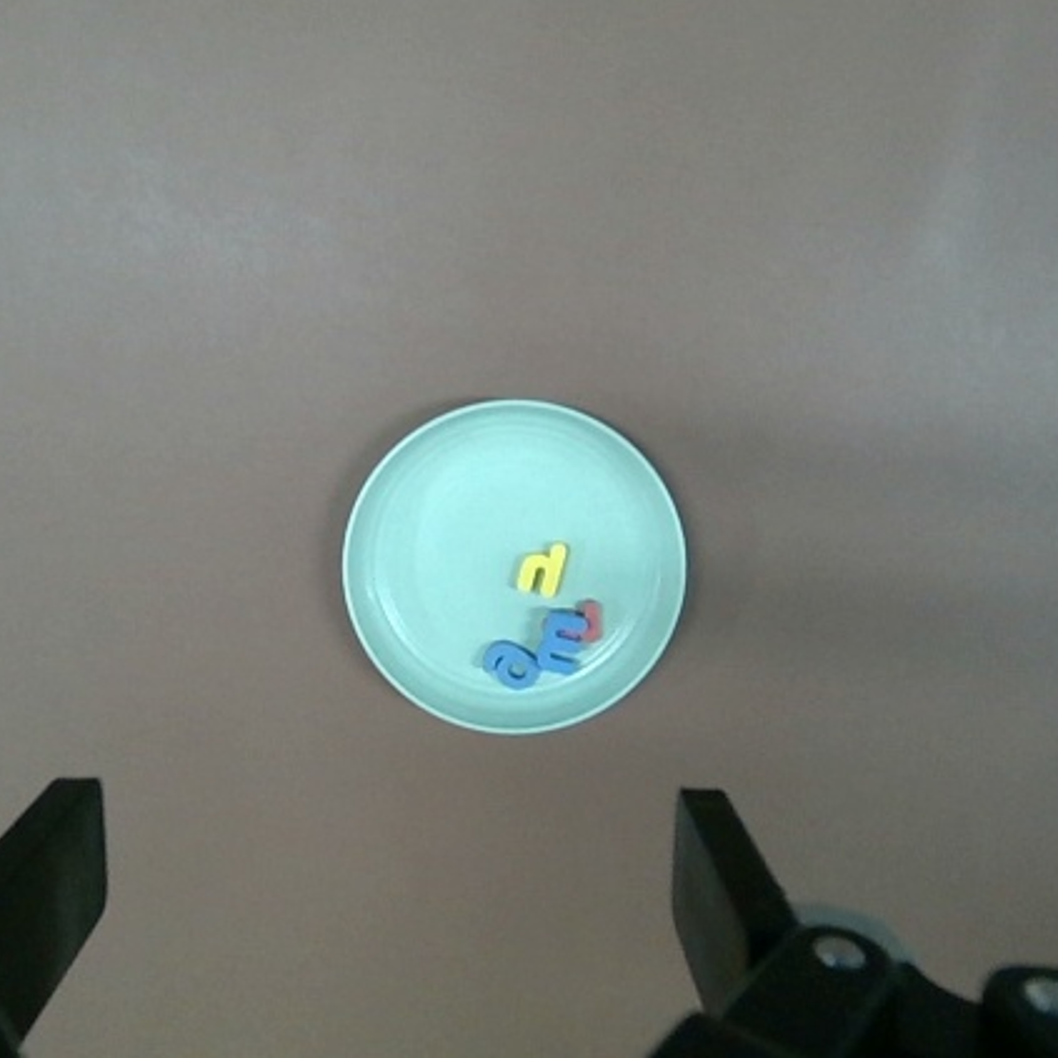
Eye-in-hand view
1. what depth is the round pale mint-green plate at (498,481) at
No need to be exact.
About 58 cm from the camera.
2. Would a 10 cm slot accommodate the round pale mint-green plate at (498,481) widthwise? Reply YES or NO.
NO
